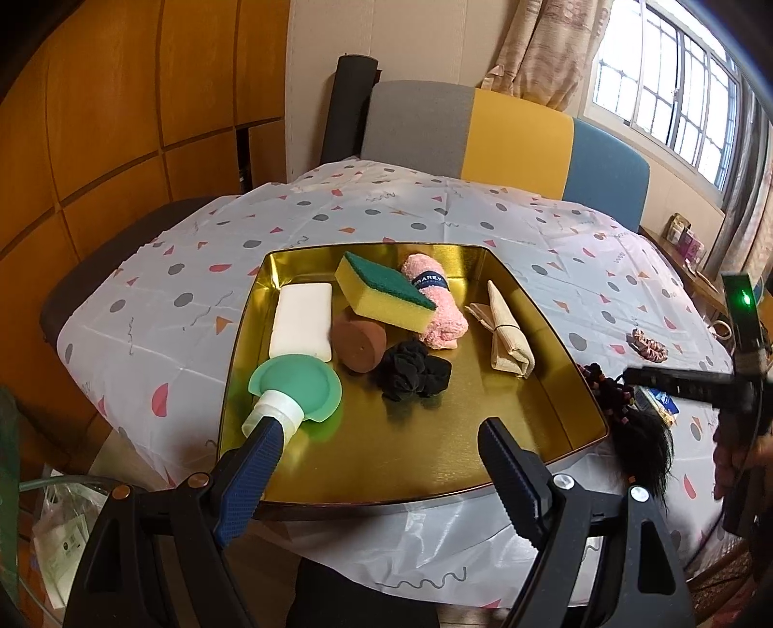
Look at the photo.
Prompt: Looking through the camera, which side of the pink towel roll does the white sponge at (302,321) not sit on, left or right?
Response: right

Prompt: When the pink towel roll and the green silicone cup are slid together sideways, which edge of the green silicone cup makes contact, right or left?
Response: right

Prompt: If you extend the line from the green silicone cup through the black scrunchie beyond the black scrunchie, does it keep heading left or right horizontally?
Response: right

